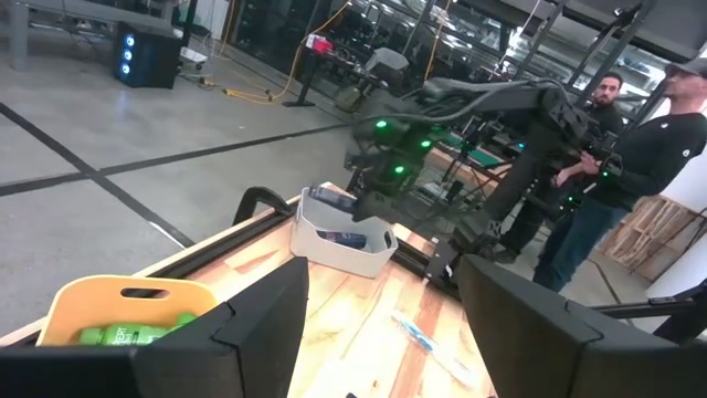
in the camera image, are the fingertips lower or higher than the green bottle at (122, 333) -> Higher.
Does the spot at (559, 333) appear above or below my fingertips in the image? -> Below.
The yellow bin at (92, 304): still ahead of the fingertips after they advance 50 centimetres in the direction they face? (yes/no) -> No.
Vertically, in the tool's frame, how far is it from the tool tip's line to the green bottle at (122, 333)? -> 20.2 centimetres down.
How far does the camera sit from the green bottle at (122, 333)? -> 37.4 centimetres.
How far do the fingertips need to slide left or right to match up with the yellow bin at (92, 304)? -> 28.0 centimetres left.
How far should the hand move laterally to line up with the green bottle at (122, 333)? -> 25.8 centimetres left.
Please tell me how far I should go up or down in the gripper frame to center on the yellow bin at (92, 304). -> 16.6 centimetres down.
